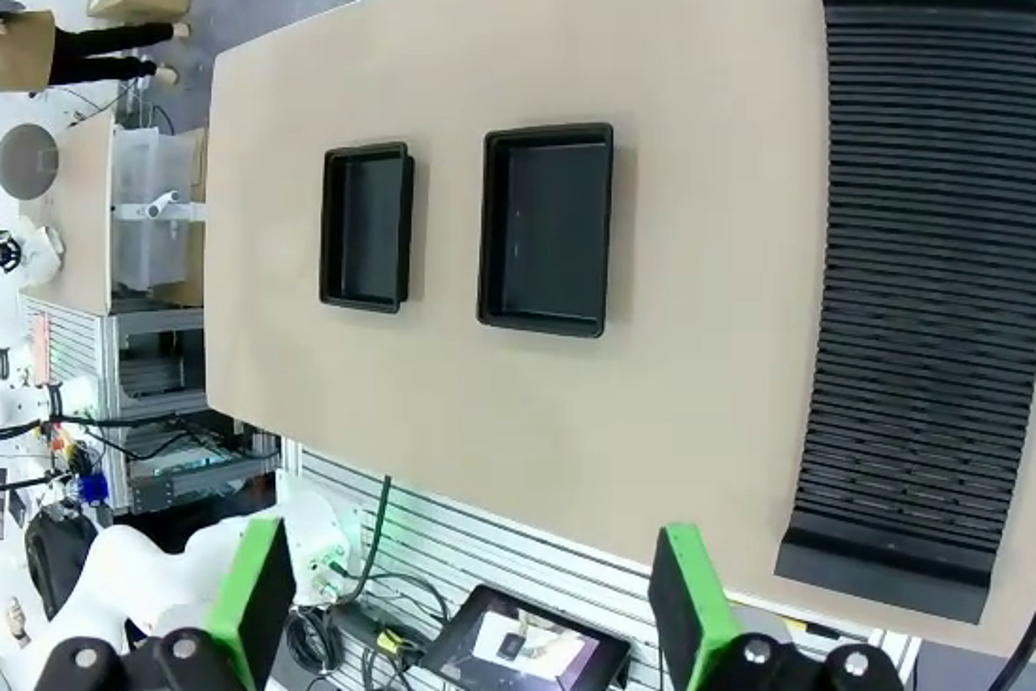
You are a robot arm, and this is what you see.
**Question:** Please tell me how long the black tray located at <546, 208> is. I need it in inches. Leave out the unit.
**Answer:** 7.5

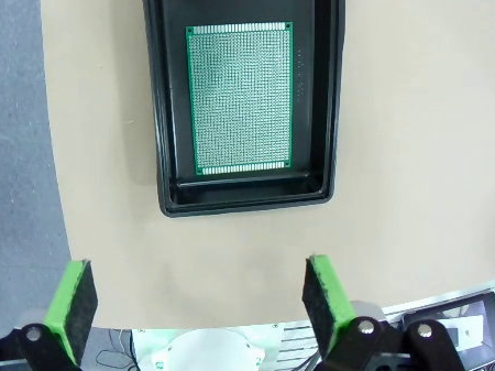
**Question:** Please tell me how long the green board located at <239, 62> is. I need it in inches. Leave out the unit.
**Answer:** 4.6

